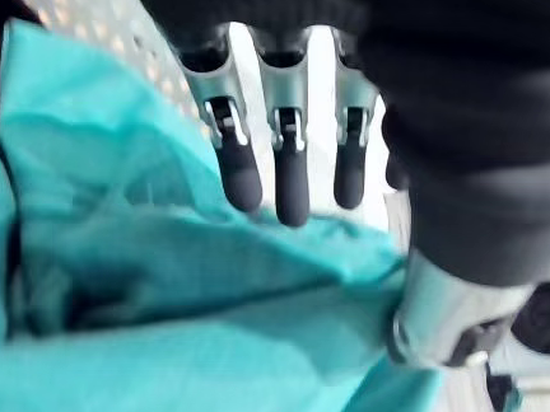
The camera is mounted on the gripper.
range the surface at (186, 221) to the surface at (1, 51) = 137 millimeters
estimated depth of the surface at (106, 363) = 100 millimeters
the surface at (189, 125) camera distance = 199 millimeters
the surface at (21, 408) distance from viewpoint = 91 millimeters
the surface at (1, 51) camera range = 195 millimeters
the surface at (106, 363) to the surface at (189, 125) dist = 127 millimeters
